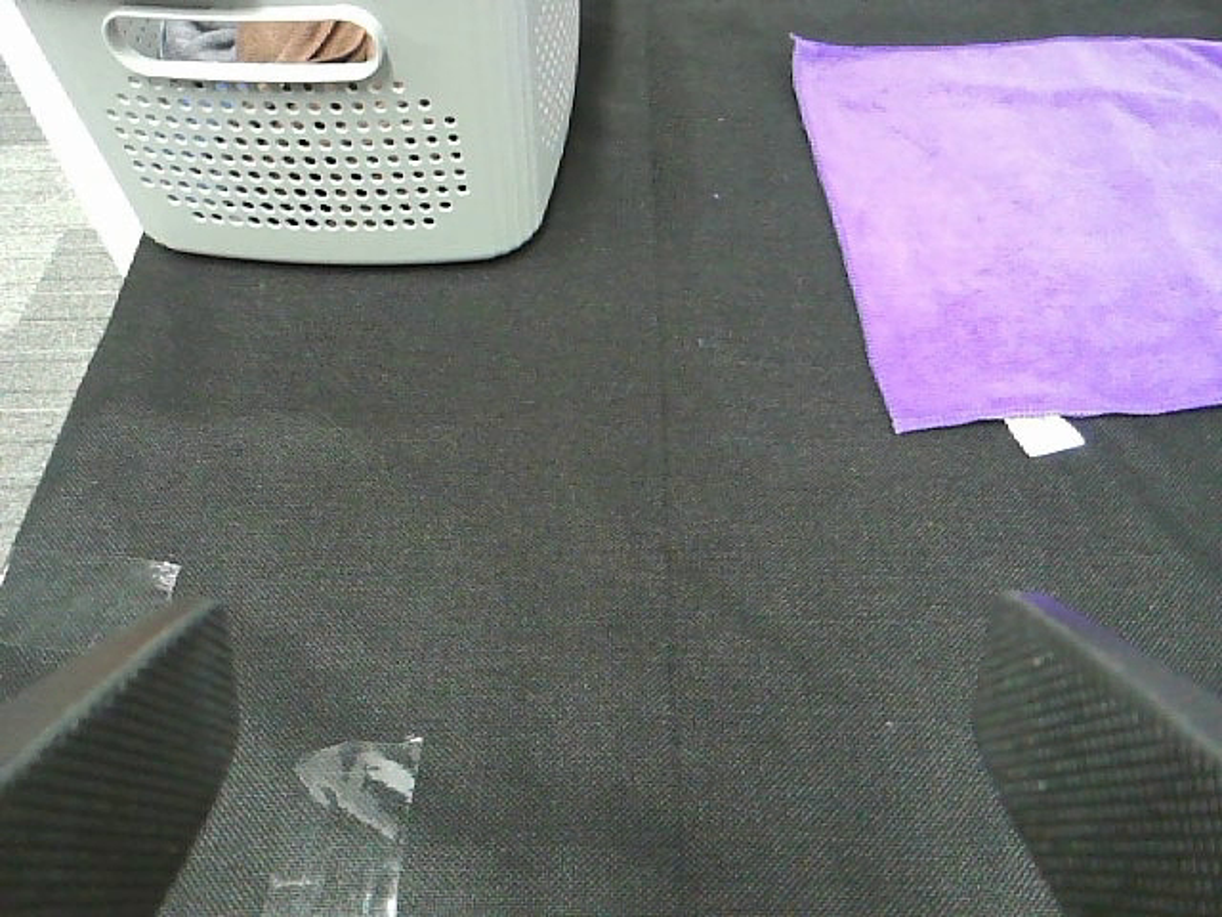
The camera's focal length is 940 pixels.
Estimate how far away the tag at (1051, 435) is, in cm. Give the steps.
Physical span ≈ 2.7 cm
Edges: (1015, 438), (1080, 434)
Span in pixels = sqrt((1080 - 1015)^2 + (438 - 434)^2) = 65 px
Depth = focal length * physical span / span in pixels = 940 * 2.7 / 65 = 39.0 cm
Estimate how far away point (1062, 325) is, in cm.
43.1
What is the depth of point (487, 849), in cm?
29.5
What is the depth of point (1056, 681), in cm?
10.4
